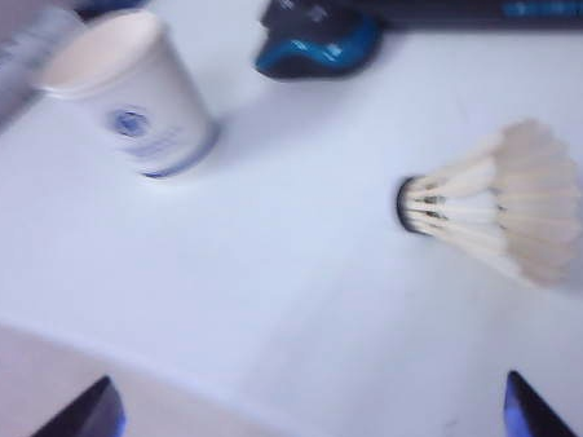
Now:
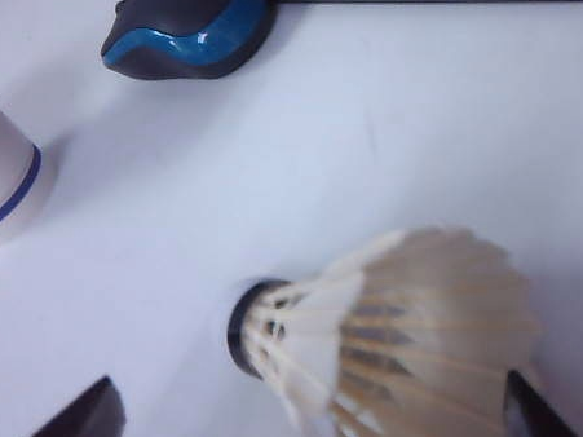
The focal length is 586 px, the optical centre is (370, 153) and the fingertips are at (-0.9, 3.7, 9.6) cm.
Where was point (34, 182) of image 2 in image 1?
[216, 143]
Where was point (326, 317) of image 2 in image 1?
[475, 184]
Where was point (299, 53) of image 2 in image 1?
[403, 64]
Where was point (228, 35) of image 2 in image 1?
[356, 49]
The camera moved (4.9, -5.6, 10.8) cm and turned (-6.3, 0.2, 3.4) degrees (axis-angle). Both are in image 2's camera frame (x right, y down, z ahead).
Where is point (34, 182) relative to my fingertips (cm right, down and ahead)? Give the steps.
Same point in image 1: (216, 143)
Lens distortion: small
Without the rotation = (216, 143) rotated by (6.3, -0.2, -3.4) degrees = (210, 87)
Disparity in x = 210 - 34 = 176 px
Pixels from centre = 210 - 370 = -160 px
Depth = (focal length * move right - pixels from centre * move ahead) / disparity = (586 * 4.9 - (-160) * 10.8) / 176 = (2871.4 - (-1728)) / 176 = 4599.4 / 176 = 26.1 cm
Right of the camera = (x - centre x) * depth / focal length = (34 - 370) * 26.1 / 586 = -15.0 cm
Down from the camera = (y - centre y) * depth / focal length = (182 - 153) * 26.1 / 586 = 1.3 cm
From the fingertips = (right, down, depth) - fingertips = (-15.0, 1.3, 26.1) - (-0.9, 3.7, 9.6) = (-14.1, -2.4, 16.5) cm
Between the fingers? no
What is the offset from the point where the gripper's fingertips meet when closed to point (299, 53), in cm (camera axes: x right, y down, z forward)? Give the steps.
Same point in image 1: (403, 64)
Lens distortion: small
Without the rotation = (403, 64) rotated by (6.3, -0.2, -3.4) degrees = (394, -5)
Disparity in x = 394 - 299 = 95 px
Pixels from centre = 394 - 370 = 24 px
Depth = (focal length * move right - pixels from centre * move ahead) / disparity = (586 * 4.9 - 24 * 10.8) / 95 = (2871.4 - 259.2) / 95 = 2612.2 / 95 = 27.5 cm
Right of the camera = (x - centre x) * depth / focal length = (299 - 370) * 27.5 / 586 = -3.3 cm
Down from the camera = (y - centre y) * depth / focal length = (53 - 153) * 27.5 / 586 = -4.7 cm
From the fingertips = (right, down, depth) - fingertips = (-3.3, -4.7, 27.5) - (-0.9, 3.7, 9.6) = (-2.4, -8.4, 17.9) cm
Between the fingers? no
